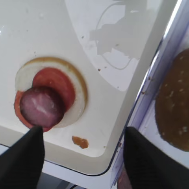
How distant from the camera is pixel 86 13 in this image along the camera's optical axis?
0.194 meters

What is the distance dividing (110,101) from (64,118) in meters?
0.061

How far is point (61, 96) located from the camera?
217 mm

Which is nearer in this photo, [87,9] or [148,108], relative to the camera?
[87,9]

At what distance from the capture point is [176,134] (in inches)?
5.85

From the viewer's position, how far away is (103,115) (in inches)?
9.76

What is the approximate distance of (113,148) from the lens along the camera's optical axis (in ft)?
0.862

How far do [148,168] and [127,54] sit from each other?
5.89 inches

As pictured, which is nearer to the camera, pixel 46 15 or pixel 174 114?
pixel 174 114

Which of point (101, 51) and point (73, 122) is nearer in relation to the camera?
point (101, 51)

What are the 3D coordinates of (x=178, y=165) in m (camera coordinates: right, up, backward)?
(0.033, -0.028, -0.079)

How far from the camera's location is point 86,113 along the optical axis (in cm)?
25.0

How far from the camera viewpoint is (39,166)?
0.328 feet

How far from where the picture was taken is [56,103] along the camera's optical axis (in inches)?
8.17

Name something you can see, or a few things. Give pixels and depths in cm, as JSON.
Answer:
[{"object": "dark meat patty", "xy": [42, 107], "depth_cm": 20.9}]

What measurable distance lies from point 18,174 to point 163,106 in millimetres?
127

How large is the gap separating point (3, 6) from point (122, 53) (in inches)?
5.57

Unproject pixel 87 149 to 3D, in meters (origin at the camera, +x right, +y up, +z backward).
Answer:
(-0.010, -0.078, -0.278)
